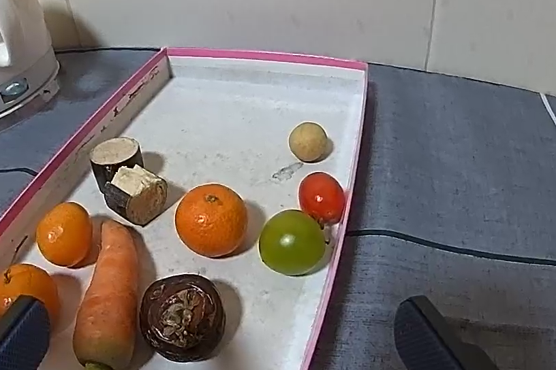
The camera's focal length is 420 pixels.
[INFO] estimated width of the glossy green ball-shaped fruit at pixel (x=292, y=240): 3 cm
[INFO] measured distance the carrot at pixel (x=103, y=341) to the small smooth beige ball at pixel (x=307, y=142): 17 cm
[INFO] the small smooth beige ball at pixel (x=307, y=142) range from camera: 27 cm
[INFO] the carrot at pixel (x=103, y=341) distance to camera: 17 cm
